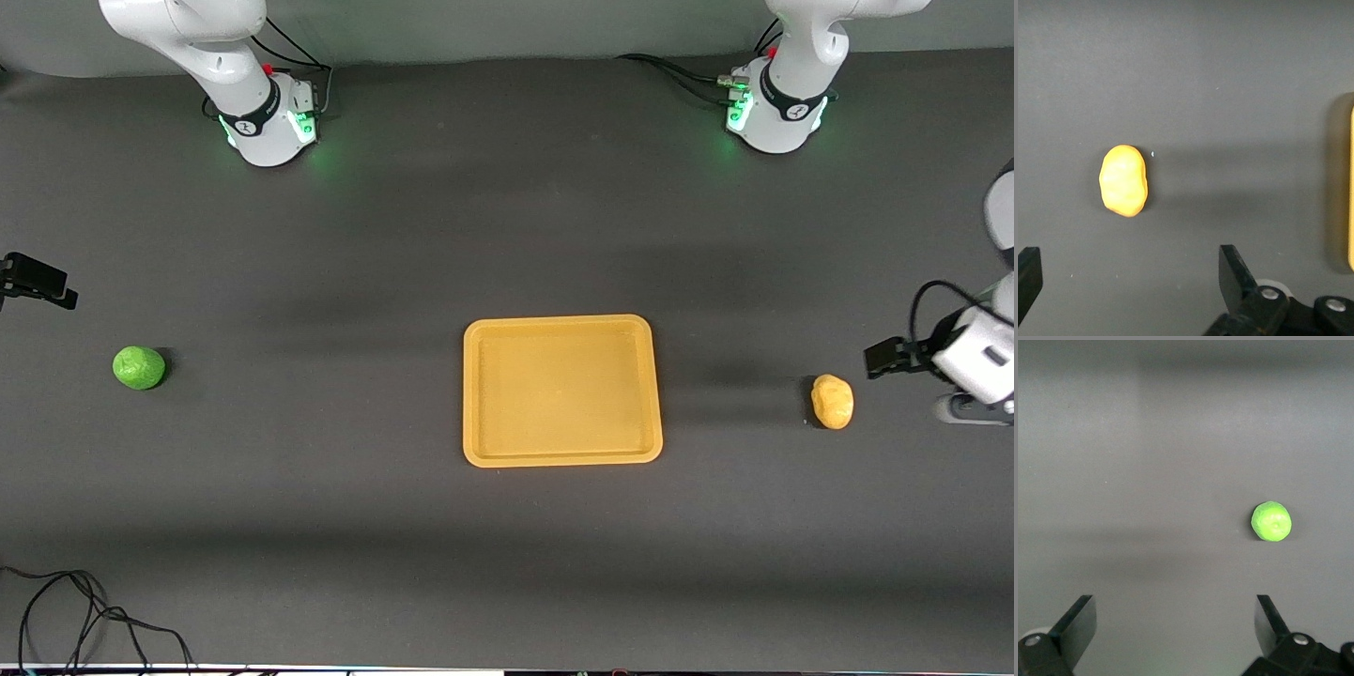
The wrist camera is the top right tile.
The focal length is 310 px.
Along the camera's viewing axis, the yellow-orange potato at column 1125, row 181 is 37 centimetres out.
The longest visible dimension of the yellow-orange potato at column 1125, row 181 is 9 centimetres.
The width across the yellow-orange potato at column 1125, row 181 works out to 6 centimetres.
